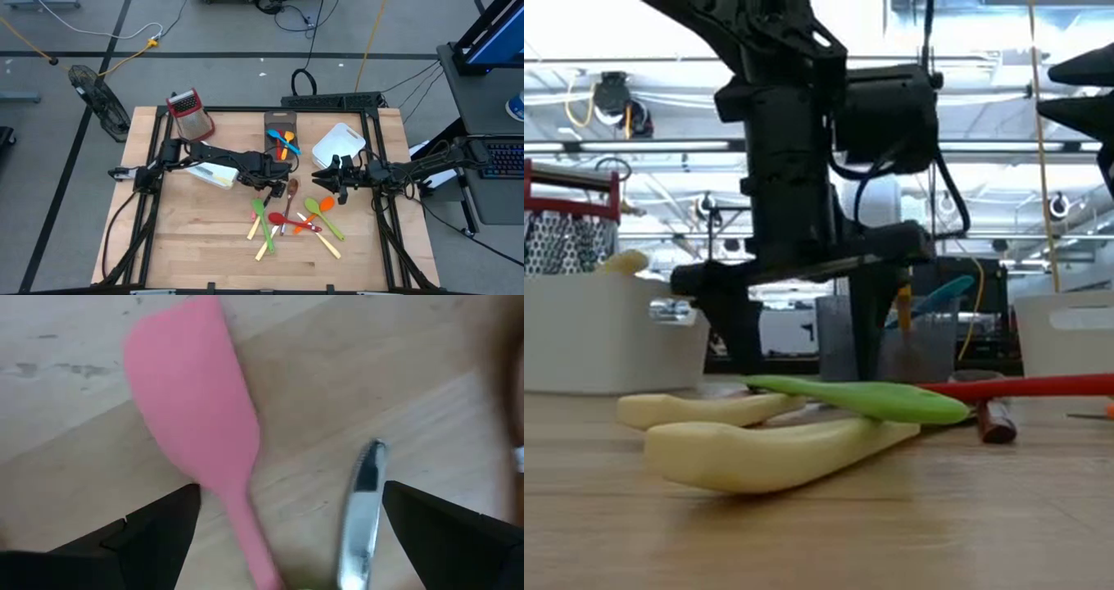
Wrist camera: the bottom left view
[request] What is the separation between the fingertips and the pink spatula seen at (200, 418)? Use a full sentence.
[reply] The gap between the jaw tips and the pink spatula seen at (200, 418) is about 5 cm.
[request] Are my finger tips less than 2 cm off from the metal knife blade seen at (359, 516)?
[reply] No.
